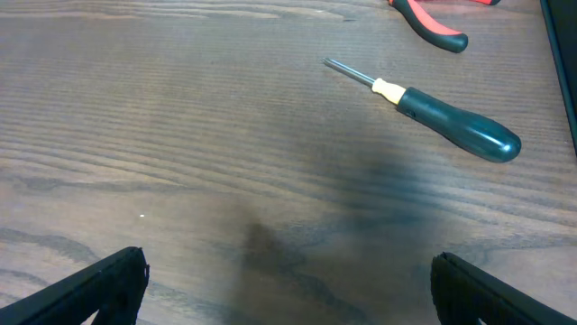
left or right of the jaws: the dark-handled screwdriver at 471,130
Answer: right
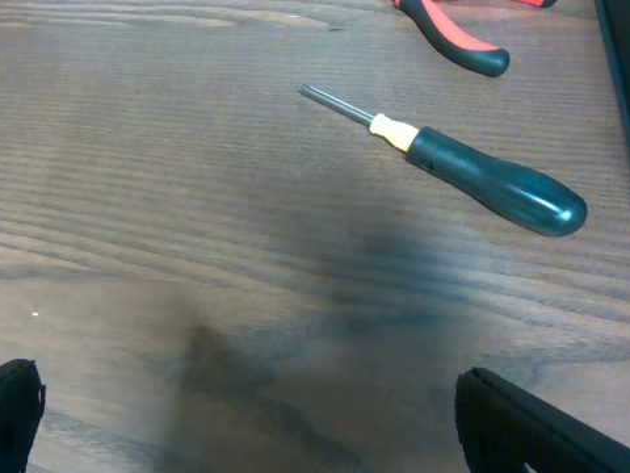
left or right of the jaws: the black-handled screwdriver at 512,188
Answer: right
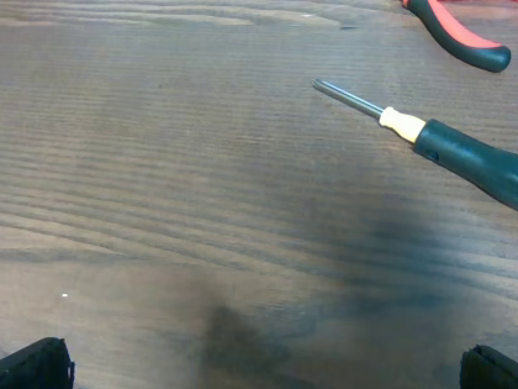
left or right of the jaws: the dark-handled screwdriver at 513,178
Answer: right
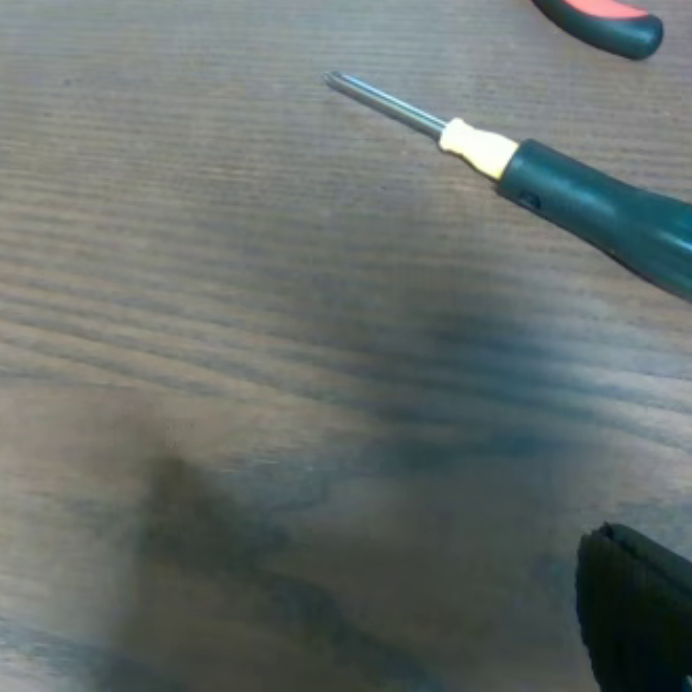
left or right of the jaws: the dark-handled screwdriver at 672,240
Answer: right
